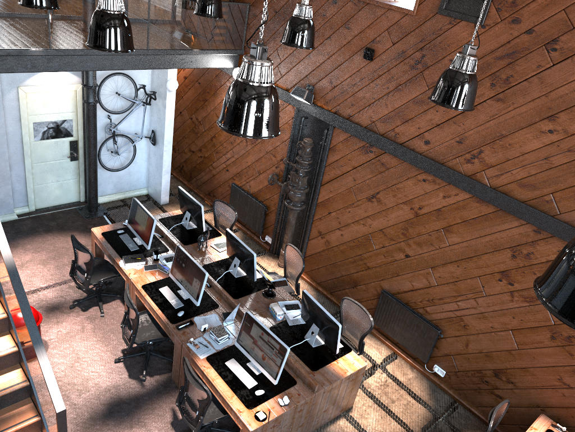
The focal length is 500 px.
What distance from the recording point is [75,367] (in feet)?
20.0

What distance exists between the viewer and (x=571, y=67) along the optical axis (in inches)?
193

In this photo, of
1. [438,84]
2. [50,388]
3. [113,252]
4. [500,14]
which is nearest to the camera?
[50,388]

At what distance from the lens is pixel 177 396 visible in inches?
236

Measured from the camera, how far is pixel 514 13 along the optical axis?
518 centimetres

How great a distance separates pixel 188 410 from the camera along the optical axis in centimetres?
533

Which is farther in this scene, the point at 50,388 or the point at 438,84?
the point at 438,84

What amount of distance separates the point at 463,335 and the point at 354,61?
3.93 m

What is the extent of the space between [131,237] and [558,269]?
251 inches

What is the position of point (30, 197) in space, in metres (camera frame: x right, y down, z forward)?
(-4.51, -0.32, 8.73)

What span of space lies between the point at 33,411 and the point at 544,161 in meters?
5.72

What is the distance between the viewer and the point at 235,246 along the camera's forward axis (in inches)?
271

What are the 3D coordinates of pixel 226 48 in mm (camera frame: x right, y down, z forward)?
(-1007, -2770, 8230)

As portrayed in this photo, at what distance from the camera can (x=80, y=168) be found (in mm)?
9112

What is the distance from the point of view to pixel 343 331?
6.75 meters

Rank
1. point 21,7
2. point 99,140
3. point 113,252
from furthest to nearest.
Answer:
point 99,140
point 113,252
point 21,7

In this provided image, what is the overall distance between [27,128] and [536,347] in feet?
26.5

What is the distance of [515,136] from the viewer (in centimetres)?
543

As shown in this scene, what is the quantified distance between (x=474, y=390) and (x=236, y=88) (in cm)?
530

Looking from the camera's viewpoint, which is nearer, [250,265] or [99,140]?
[250,265]

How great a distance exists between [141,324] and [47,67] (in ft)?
11.8

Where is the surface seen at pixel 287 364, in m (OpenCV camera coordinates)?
(0.00, 1.71, 5.75)

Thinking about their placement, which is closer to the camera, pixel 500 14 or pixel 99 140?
pixel 500 14
